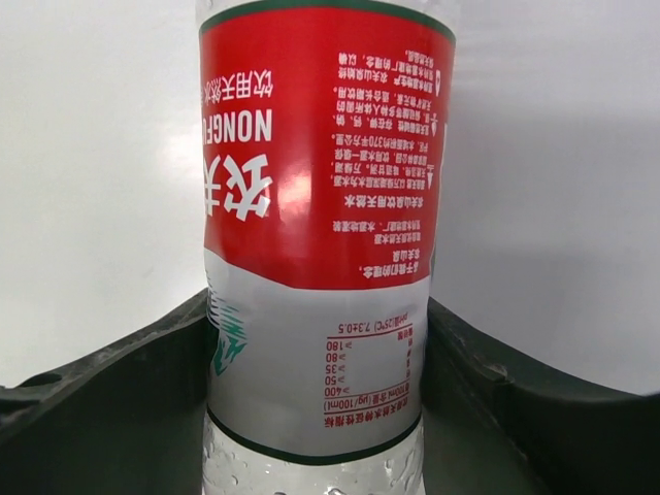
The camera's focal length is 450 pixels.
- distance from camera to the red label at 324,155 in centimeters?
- 8.7 cm
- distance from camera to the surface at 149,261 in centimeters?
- 19.4 cm
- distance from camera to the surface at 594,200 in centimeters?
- 16.1 cm
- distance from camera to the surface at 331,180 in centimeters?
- 8.8 cm
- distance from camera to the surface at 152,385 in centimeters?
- 8.2 cm
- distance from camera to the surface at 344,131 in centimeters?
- 8.8 cm
